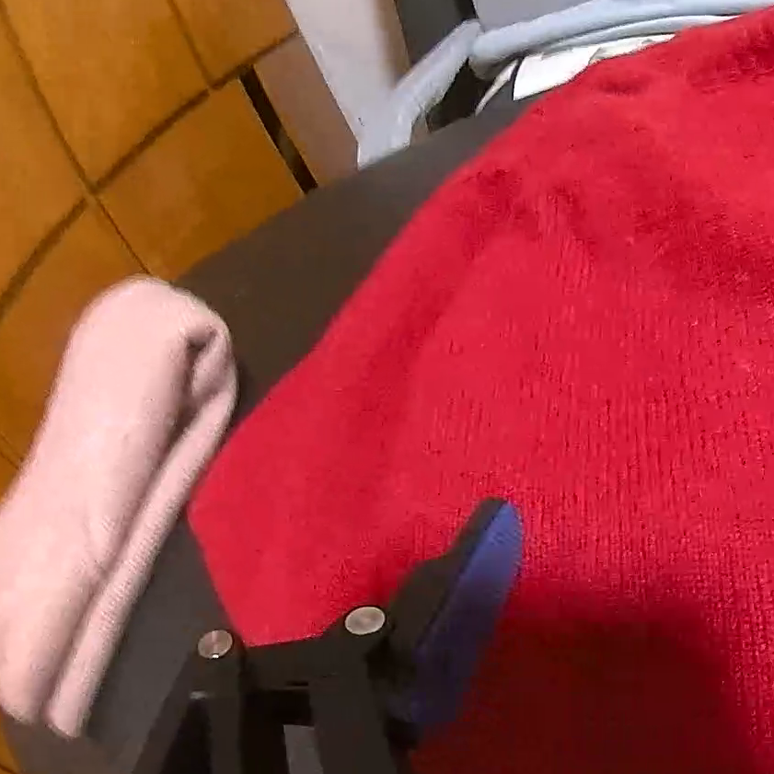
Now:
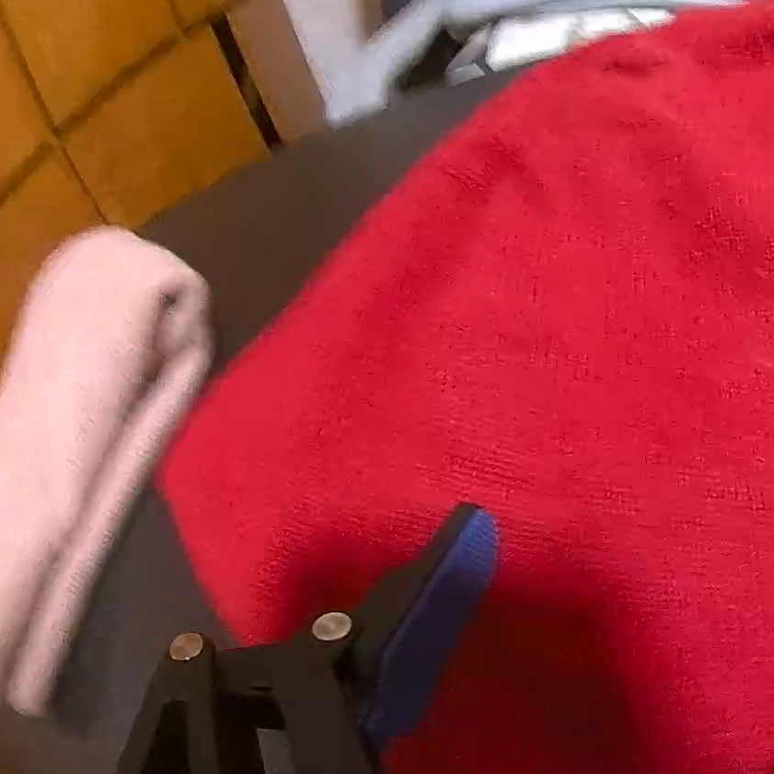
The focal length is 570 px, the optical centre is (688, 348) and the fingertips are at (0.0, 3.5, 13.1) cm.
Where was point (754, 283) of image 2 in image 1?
[742, 294]
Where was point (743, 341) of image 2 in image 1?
[730, 353]
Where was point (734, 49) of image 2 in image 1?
[727, 61]
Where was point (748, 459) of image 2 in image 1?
[737, 470]
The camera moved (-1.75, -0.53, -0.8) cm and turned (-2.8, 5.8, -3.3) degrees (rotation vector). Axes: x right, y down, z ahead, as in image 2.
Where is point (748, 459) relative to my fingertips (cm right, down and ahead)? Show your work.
Same point in image 1: (737, 470)
Lens distortion: small
Without the rotation = (737, 470) rotated by (2.8, -5.8, 3.3) degrees = (673, 442)
Parallax in x = 673 - 748 = -75 px
Pixels from centre = 673 - 688 = -15 px
Depth = (focal length × move right - pixels from centre × move ahead) / parallax = (570 × (-1.75) - (-15) × (-0.8)) / (-75) = (-997.5 - 12) / (-75) = -1009.5 / (-75) = 13.5 cm
Right of the camera = (x - centre x) × depth / focal length = (748 - 688) × 13.5 / 570 = 1.4 cm
Down from the camera = (y - centre y) × depth / focal length = (459 - 348) × 13.5 / 570 = 2.6 cm
From the fingertips = (right, down, depth) - fingertips = (1.4, 2.6, 13.5) - (0.0, 3.5, 13.1) = (1.4, -0.9, 0.4) cm
If I closed now, would that point be between the fingertips? maybe
